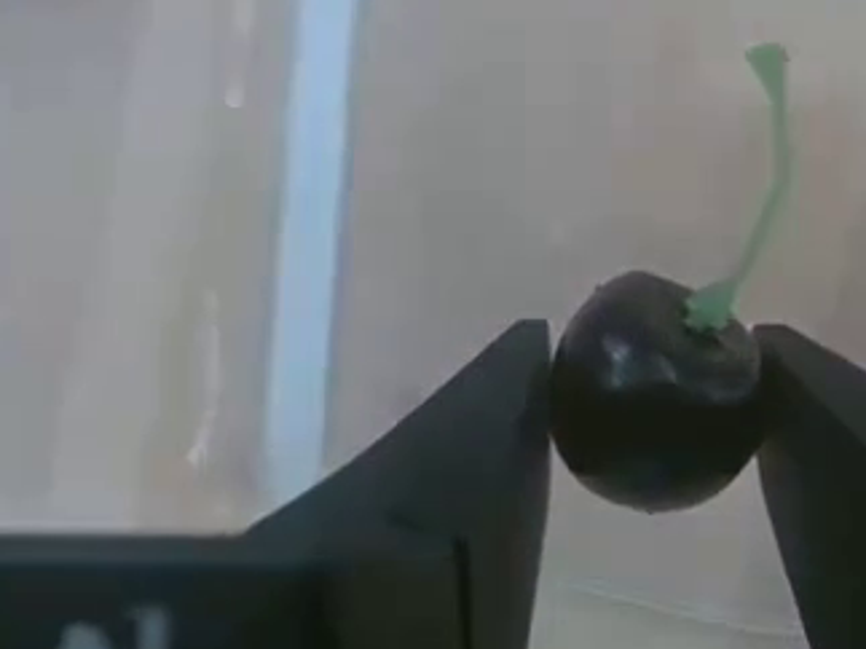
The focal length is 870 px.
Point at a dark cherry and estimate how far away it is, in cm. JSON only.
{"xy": [652, 387], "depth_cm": 9.3}
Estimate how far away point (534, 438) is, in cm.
9.2
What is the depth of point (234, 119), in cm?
16.5
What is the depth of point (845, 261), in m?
0.140
